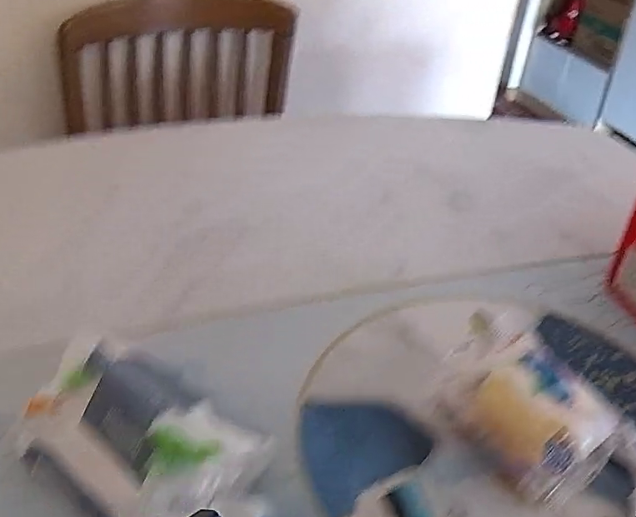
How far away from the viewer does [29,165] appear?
54.4 centimetres

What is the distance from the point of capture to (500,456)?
29.2 cm

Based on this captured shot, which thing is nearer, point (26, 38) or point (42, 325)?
point (42, 325)

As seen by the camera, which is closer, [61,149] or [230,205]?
[230,205]

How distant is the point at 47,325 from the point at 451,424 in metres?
0.25

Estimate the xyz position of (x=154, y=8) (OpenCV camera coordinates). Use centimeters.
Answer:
(-31.6, -47.1, 108.0)

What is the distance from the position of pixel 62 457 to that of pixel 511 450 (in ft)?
0.72

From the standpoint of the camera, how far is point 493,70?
1457mm

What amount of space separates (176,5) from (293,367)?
0.96 metres

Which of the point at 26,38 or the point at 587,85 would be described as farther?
the point at 587,85

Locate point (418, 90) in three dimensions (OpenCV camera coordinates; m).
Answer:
(0.224, -0.400, 1.427)

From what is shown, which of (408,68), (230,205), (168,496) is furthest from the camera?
(408,68)

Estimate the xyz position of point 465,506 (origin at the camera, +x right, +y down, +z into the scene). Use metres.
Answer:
(0.069, 0.118, 0.277)

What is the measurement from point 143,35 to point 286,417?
0.98m

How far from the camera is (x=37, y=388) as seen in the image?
32.3 centimetres

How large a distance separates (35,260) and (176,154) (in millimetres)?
189

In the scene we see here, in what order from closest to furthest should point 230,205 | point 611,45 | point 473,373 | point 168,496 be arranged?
point 168,496 < point 473,373 < point 230,205 < point 611,45

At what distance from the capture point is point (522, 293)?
43.0 cm

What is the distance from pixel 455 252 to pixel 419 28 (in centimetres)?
102.1

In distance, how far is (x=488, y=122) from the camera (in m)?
0.72

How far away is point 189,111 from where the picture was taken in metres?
1.25

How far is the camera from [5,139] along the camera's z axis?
3.751ft

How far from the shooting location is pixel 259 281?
41.6 cm
